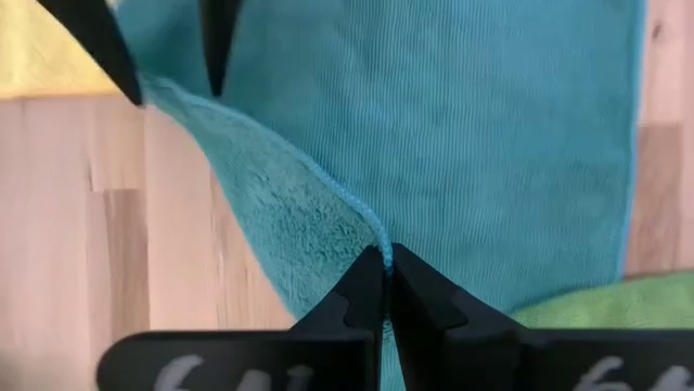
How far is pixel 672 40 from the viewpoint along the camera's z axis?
0.609 feet

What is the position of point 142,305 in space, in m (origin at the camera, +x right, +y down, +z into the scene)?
(-0.134, 0.069, 0.224)

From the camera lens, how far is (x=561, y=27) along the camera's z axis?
0.629 feet

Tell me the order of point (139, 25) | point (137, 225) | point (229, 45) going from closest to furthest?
point (229, 45), point (139, 25), point (137, 225)

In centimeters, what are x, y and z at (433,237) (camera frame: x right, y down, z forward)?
(4.7, 2.2, 20.1)

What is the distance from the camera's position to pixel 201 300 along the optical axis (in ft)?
0.720

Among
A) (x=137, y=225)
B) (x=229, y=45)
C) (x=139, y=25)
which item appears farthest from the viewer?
(x=137, y=225)

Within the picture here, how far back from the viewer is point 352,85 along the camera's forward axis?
0.668ft

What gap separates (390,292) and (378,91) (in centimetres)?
14.1

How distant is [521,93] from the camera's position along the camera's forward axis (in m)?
0.195

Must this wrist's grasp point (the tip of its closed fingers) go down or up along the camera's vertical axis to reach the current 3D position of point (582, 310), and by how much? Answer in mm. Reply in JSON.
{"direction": "down", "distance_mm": 41}

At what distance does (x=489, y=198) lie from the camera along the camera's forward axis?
198 mm

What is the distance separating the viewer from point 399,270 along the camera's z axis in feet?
0.280

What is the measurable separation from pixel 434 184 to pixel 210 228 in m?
0.138

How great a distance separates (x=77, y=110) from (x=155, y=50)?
0.083m

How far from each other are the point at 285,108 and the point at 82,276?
17.4cm

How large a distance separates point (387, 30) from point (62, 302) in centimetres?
27.1

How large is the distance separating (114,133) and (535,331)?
10.24 inches

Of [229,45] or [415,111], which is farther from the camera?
[415,111]

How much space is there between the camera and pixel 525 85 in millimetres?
194

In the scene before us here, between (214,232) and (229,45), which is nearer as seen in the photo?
(229,45)

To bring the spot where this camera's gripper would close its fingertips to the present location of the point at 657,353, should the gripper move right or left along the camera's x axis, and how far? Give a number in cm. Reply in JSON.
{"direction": "right", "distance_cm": 2.1}

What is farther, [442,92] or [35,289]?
[35,289]

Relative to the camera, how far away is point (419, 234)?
0.659ft

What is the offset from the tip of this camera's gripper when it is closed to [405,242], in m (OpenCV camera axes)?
(0.021, 0.006, 0.091)

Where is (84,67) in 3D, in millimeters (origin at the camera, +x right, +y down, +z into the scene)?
(-170, -84, 222)

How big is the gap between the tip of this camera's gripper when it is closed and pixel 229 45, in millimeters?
110
